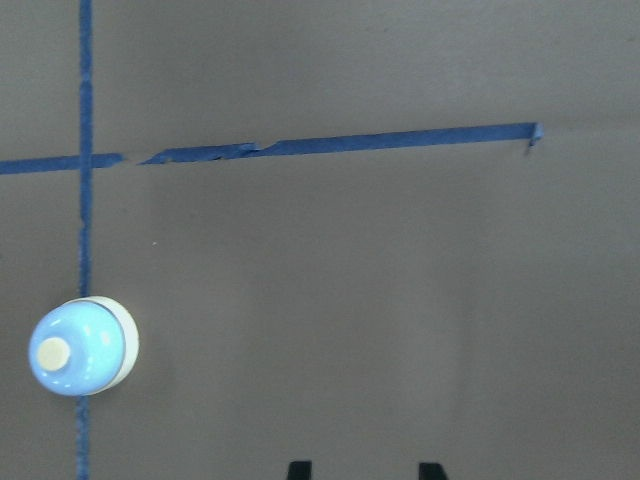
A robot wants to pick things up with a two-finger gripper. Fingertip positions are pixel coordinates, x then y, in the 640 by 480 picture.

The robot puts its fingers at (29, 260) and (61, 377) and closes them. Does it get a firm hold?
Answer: No

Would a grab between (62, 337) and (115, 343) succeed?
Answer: No

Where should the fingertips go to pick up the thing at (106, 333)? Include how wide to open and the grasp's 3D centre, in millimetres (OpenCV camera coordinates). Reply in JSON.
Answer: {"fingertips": [[75, 285], [104, 407]], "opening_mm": 83, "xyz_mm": [-154, 71, 307]}

